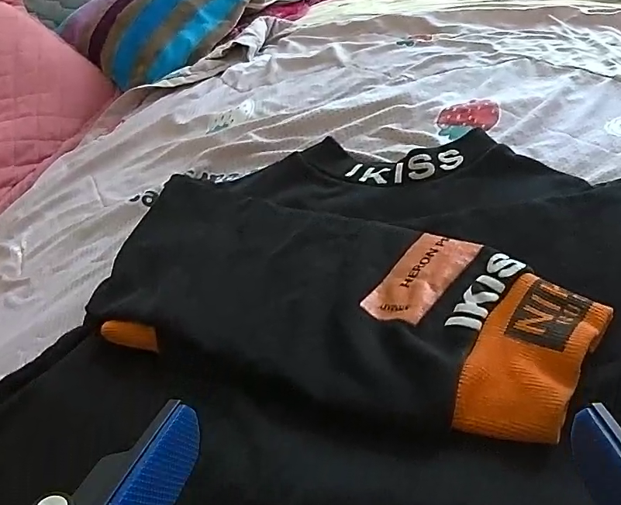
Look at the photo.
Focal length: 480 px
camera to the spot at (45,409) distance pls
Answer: 10in
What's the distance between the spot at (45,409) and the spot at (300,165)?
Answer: 11in
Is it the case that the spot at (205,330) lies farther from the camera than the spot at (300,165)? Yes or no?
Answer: no
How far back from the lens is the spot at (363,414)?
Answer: 8in
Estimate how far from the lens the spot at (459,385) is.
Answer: 7in
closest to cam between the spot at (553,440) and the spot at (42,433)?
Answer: the spot at (553,440)
